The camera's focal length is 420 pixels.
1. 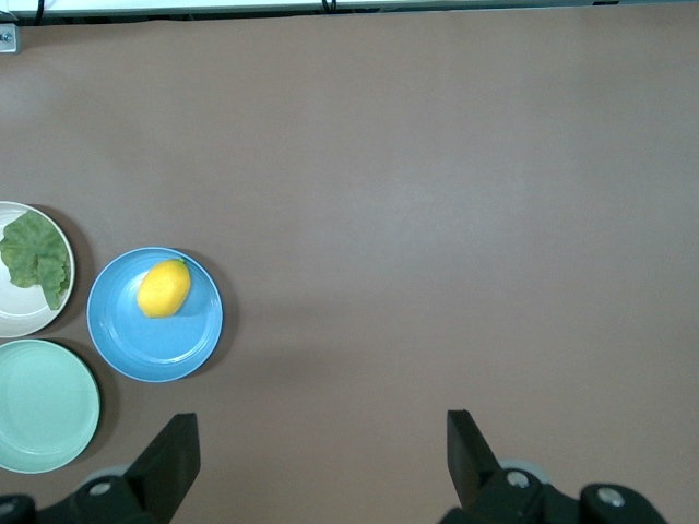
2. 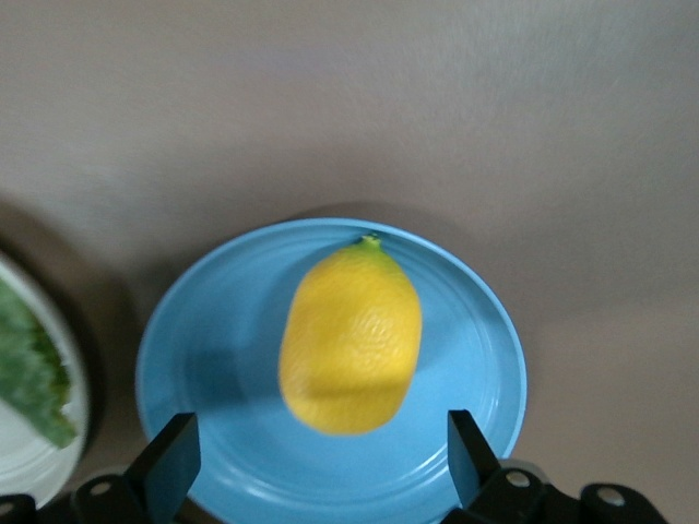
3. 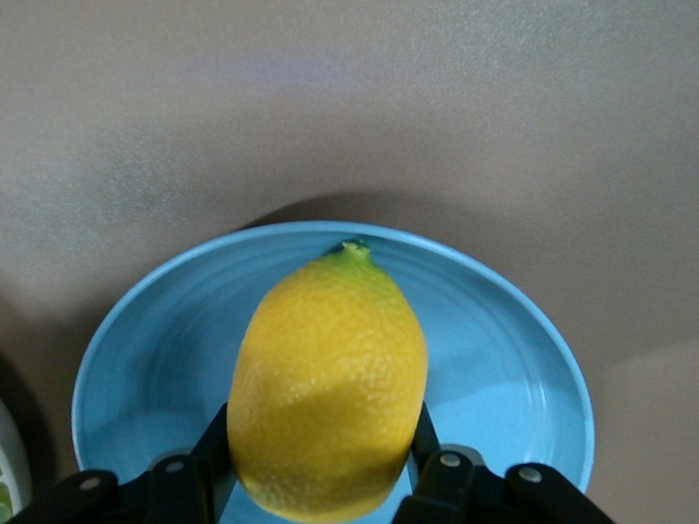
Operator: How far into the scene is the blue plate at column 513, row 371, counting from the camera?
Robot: The blue plate at column 513, row 371 sits about 15.7 cm away.
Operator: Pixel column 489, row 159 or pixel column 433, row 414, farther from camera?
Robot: Pixel column 433, row 414 is the farther one.
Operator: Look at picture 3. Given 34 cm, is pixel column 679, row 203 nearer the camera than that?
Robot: Yes.
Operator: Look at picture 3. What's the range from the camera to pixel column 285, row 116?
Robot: That's 14.3 cm.
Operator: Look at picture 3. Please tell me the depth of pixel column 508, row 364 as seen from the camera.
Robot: It's roughly 15.6 cm from the lens.
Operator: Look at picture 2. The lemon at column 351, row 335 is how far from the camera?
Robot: The camera is 16.5 cm from the lemon at column 351, row 335.
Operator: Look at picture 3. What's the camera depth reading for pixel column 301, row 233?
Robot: Approximately 13.7 cm.
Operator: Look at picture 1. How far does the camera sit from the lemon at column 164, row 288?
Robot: Maybe 57.3 cm.
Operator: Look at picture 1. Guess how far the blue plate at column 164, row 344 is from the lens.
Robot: It's about 62.7 cm away.
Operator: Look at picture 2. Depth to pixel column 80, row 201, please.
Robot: Roughly 20.8 cm.
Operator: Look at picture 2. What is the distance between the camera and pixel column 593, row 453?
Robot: Approximately 25.0 cm.
